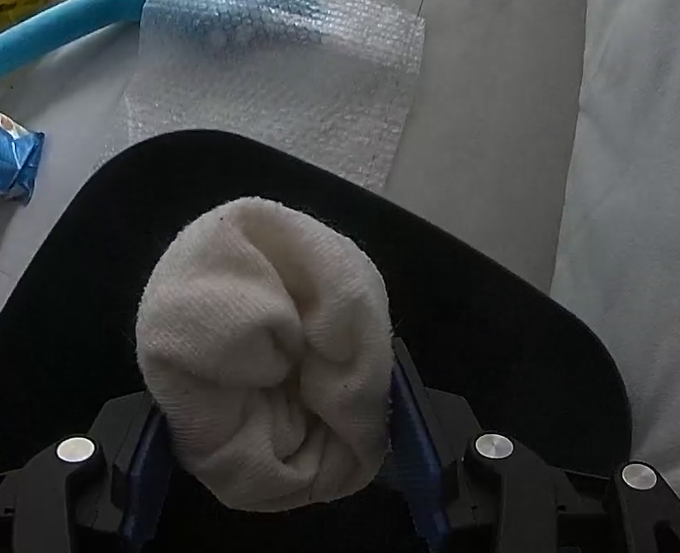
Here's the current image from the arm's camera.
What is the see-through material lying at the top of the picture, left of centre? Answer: It is a sheet of bubble wrap.
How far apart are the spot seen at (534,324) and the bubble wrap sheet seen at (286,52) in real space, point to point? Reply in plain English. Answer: 41.0 centimetres
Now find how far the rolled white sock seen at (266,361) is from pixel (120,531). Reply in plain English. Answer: The distance is about 4.0 centimetres.
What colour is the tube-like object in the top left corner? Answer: Light blue
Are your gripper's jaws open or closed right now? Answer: Open, around a fabric bundle
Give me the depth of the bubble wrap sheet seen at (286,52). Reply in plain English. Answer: Roughly 46.5 centimetres.
